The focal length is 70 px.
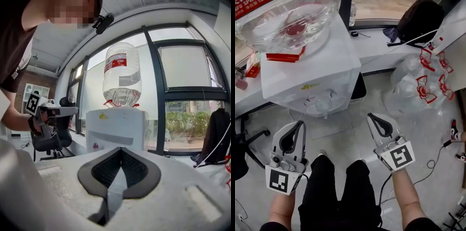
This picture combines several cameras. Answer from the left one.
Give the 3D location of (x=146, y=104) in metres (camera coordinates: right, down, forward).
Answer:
(0.378, -0.134, 0.766)

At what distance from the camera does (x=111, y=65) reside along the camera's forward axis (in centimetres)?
31.7

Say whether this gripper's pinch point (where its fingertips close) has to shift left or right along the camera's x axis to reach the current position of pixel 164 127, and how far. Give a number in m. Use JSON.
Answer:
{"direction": "right", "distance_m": 0.504}

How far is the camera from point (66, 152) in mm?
1252

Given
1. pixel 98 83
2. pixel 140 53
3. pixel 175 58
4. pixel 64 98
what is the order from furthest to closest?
pixel 98 83, pixel 64 98, pixel 140 53, pixel 175 58

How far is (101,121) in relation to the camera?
0.290 meters

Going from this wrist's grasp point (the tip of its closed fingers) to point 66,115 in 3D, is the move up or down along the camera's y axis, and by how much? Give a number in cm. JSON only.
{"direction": "up", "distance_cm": 5.0}

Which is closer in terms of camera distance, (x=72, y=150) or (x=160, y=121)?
(x=160, y=121)

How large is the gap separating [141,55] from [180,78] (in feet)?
2.148

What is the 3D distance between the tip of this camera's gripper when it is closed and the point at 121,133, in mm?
131

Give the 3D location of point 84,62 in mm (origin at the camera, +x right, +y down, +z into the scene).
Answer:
(-909, -1476, 1546)

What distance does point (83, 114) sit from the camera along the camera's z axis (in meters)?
1.541

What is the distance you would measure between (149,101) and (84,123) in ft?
4.647

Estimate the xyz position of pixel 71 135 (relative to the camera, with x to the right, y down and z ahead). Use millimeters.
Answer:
(-959, 448, 1358)

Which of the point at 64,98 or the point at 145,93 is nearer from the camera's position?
the point at 145,93

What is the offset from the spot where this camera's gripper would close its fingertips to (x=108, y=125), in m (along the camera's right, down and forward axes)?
(-0.032, -0.011, 0.161)

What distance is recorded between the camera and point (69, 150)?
125.2cm

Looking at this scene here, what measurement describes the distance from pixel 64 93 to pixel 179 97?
2.833 meters

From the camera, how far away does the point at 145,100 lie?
777 millimetres

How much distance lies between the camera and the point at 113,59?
31.2cm

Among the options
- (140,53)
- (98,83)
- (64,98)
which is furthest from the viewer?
(98,83)

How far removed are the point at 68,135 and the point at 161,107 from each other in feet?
4.144

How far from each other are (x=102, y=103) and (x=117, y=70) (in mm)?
923

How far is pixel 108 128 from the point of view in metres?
0.269

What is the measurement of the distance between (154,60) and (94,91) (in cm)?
116.7

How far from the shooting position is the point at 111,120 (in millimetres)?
261
